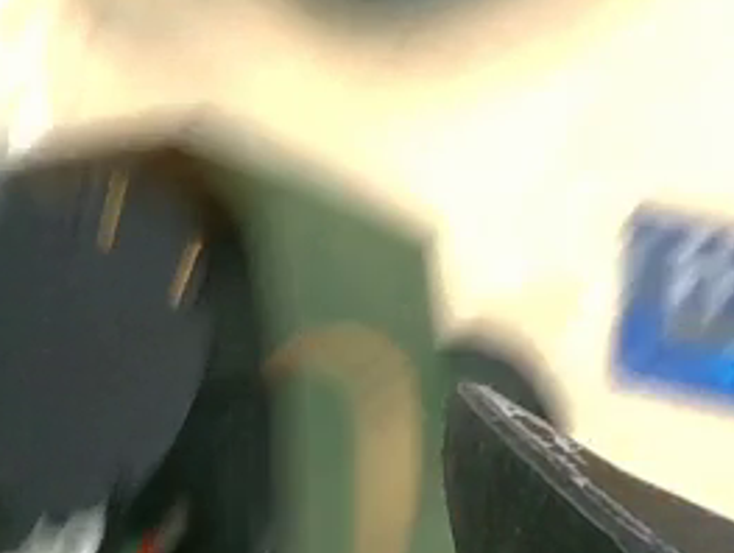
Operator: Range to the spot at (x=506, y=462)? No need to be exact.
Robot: Around 12 cm.
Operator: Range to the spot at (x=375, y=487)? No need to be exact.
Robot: Around 30 cm.
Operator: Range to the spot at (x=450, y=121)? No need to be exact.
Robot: Around 63 cm.
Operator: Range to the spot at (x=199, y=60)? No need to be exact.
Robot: Around 59 cm.
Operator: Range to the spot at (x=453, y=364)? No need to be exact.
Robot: Around 58 cm.
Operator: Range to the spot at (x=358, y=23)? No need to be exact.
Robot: Around 62 cm.
